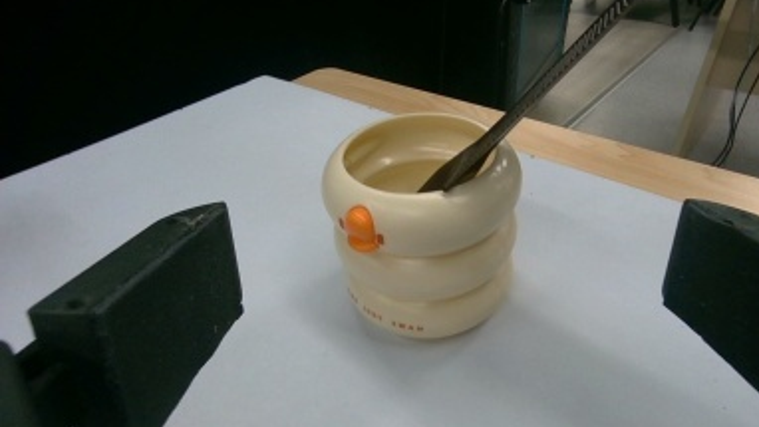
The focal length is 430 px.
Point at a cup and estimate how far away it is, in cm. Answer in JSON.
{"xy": [422, 233], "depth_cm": 19.2}
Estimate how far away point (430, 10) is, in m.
1.290
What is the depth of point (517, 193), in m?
0.216
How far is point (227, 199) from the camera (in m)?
0.370
